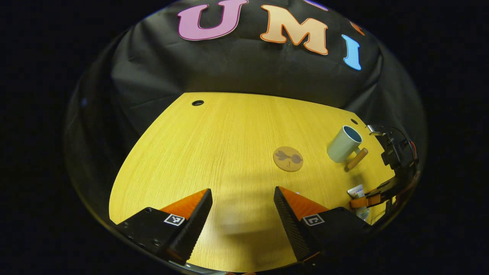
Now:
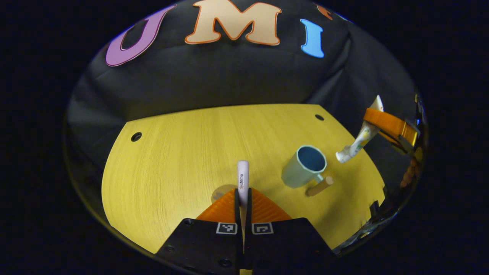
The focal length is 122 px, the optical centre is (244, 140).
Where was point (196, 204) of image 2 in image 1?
[259, 158]
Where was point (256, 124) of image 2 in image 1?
[306, 114]
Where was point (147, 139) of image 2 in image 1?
[210, 106]
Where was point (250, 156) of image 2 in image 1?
[304, 133]
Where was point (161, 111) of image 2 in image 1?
[223, 89]
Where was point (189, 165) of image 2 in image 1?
[254, 128]
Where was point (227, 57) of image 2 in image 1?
[290, 57]
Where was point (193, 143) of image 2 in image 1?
[256, 115]
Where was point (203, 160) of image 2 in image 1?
[266, 127]
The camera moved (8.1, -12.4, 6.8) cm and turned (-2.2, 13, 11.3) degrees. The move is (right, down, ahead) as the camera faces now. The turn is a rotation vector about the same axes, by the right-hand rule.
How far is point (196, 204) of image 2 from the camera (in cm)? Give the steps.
In image 1: (259, 158)
Lens distortion: too large to triangulate
Depth by eye ≈ 21.8 cm
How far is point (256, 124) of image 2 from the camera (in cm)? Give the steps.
In image 1: (306, 114)
Lens distortion: too large to triangulate
Depth by eye ≈ 45.2 cm
